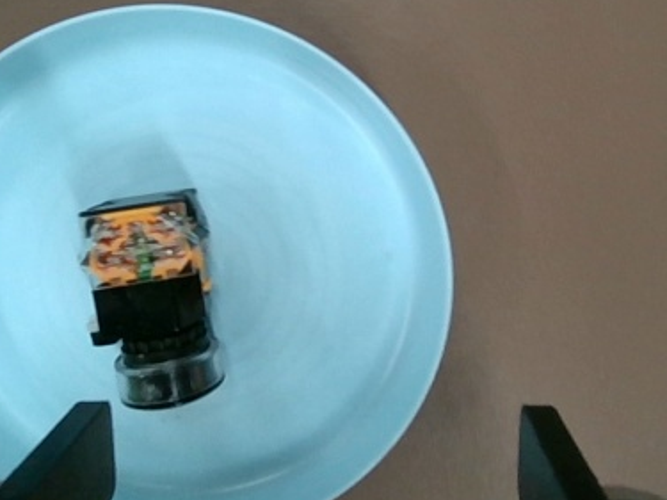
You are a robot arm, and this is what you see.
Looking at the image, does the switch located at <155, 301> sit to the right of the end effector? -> no
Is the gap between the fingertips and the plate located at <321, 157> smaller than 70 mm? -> no
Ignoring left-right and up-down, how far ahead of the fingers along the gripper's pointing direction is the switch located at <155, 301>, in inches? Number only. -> 2.2
